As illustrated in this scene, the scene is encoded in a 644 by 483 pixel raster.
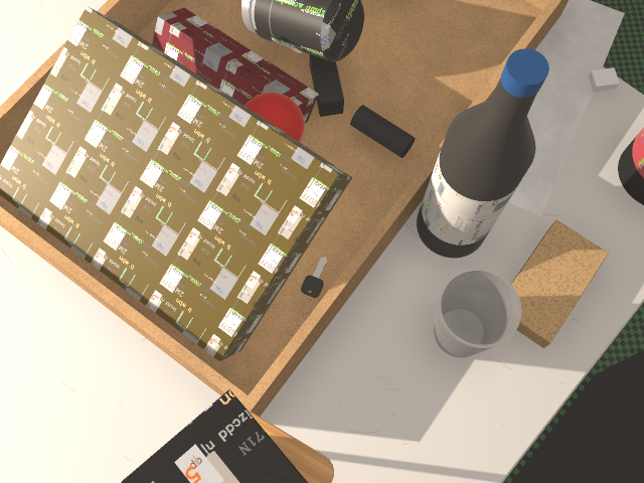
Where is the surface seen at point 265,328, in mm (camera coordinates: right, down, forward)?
(-58, 89, 769)

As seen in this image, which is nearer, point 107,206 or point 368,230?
point 107,206

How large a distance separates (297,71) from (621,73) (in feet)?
4.072

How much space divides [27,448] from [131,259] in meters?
0.211

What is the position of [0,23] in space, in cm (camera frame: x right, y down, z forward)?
(-38.7, -26.2, 89.8)

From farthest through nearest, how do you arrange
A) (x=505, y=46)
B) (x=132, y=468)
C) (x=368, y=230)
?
1. (x=505, y=46)
2. (x=368, y=230)
3. (x=132, y=468)

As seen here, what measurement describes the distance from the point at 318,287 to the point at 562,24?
0.444 meters

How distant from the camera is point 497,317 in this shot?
73.4 cm

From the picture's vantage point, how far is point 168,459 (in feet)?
1.251

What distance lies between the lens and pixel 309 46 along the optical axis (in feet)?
2.648

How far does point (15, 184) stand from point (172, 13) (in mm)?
263

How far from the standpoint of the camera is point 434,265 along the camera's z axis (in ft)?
2.624

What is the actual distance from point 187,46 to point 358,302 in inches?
13.35

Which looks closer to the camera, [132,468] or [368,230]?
[132,468]

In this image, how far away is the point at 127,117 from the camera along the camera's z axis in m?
0.718

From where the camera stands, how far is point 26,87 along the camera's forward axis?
78.1cm

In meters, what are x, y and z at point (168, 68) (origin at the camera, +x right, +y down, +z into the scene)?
(-0.144, -0.162, 0.706)

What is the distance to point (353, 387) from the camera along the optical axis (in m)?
0.753

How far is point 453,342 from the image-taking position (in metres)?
0.696

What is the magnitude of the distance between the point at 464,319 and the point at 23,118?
20.16 inches

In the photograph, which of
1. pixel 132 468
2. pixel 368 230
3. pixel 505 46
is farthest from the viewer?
pixel 505 46

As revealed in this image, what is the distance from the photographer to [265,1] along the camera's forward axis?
81.7 centimetres
